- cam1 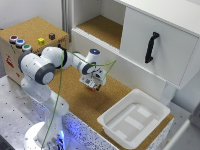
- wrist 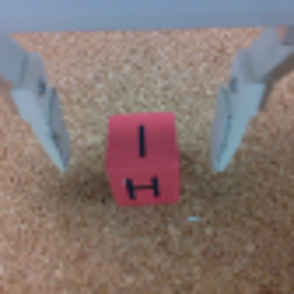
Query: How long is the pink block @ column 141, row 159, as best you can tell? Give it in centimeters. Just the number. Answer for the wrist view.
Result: 4.7
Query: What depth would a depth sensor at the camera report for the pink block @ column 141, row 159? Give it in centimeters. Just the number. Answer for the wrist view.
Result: 17.1
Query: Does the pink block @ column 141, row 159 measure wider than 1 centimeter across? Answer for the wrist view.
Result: yes
